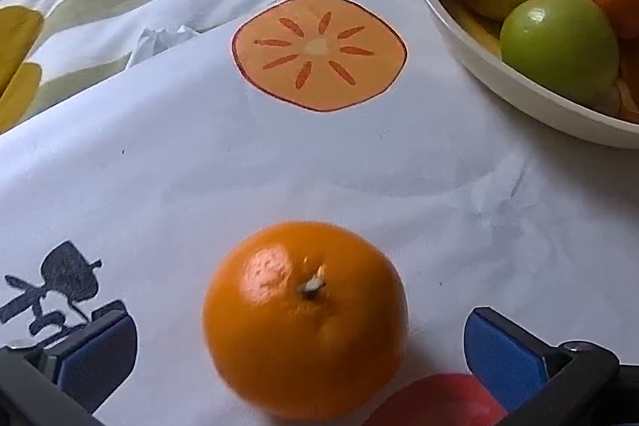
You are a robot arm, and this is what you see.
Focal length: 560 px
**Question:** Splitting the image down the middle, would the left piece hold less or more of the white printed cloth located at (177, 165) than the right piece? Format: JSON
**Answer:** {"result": "more"}

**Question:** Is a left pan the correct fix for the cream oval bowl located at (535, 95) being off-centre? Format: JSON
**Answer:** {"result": "no"}

